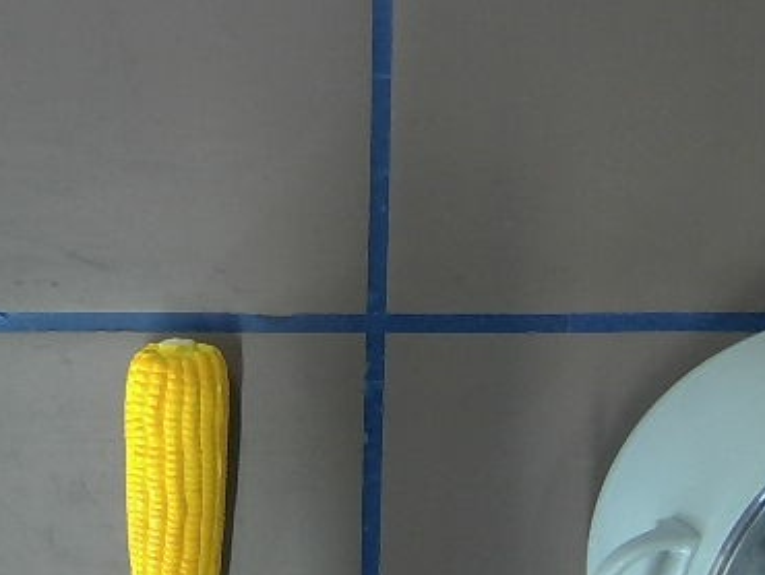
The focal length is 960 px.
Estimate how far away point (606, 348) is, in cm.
48.4
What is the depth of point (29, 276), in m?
0.480
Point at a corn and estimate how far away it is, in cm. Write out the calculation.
Pixel: (178, 389)
Endpoints: (129, 518), (224, 518)
Span in pixels = 224 − 129 = 95 px
Physical span ≈ 4.6 cm
Depth = focal length × physical span ÷ span in pixels = 960 × 4.6 ÷ 95 = 46.5 cm
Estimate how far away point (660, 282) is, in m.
0.479
